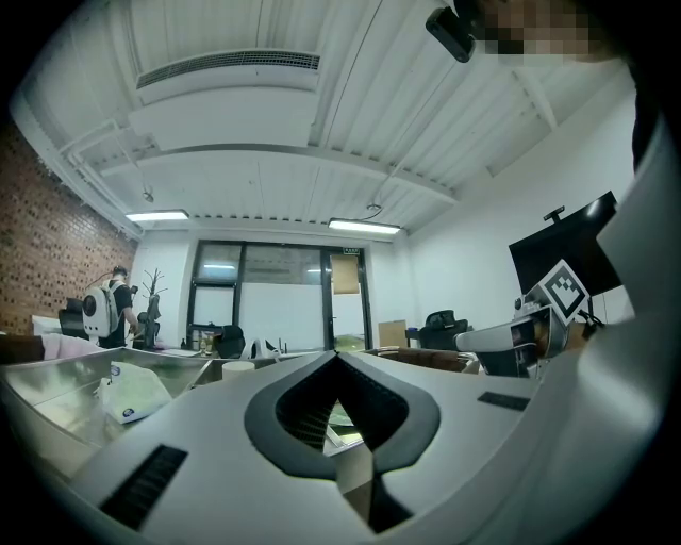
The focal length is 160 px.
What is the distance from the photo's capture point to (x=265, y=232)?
2994 mm

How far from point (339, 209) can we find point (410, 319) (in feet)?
9.099

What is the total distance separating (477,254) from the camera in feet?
6.965

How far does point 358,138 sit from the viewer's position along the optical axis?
1548 millimetres

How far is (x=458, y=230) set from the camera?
2448mm

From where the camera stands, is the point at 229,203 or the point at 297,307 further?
the point at 297,307

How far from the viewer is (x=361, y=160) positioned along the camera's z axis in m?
1.782

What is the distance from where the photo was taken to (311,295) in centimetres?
318.9

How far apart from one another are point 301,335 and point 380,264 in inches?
90.89

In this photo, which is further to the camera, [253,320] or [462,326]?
[253,320]

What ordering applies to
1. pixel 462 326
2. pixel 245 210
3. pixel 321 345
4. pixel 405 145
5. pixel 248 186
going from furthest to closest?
pixel 321 345, pixel 245 210, pixel 248 186, pixel 405 145, pixel 462 326

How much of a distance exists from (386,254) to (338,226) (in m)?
1.808

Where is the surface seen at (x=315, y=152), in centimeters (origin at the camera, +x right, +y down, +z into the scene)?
(-26.7, -134.0, 154.9)

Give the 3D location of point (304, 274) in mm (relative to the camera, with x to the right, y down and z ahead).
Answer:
(-712, 42, 3269)

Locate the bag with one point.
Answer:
(133, 391)

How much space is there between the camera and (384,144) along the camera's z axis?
1625 mm

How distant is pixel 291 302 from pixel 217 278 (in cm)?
154.2

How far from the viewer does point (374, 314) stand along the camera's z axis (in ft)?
11.059
